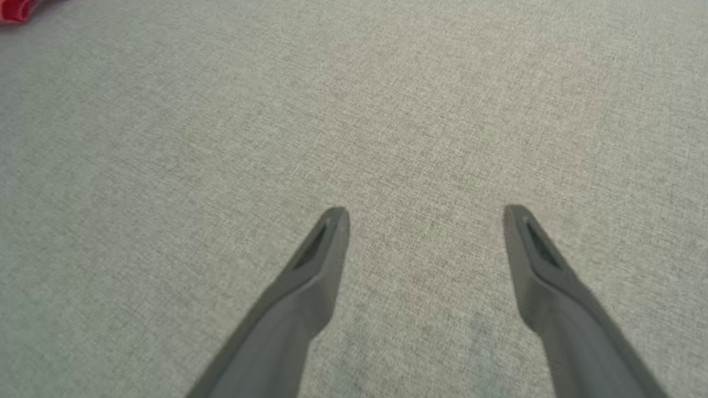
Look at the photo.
Input: Is the point at (493, 224) farther from the camera than the point at (212, 176)?
Output: no
Input: From the camera's point of view, which is nearer: the point at (141, 45) or the point at (376, 155)? Answer in a sentence.
Output: Of the point at (141, 45) and the point at (376, 155), the lower depth value goes to the point at (376, 155).
Input: closer one? the point at (13, 246) / the point at (218, 286)
Answer in a sentence.
Output: Of the two, the point at (13, 246) and the point at (218, 286), the one nearest the camera is the point at (218, 286).
